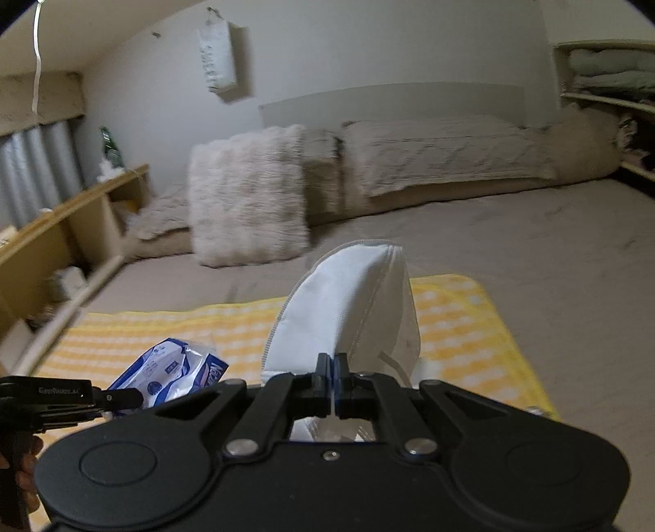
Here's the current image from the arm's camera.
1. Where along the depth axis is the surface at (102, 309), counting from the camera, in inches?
26.7 inches, roughly.
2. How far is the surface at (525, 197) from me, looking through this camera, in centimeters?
That's 80.7 centimeters.
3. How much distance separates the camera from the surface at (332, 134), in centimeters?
102.5 centimeters from the camera.
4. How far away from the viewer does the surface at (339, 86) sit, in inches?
It's 39.9 inches away.
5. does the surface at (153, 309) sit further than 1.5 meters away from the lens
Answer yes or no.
no
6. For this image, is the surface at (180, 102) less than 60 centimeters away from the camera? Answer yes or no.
no
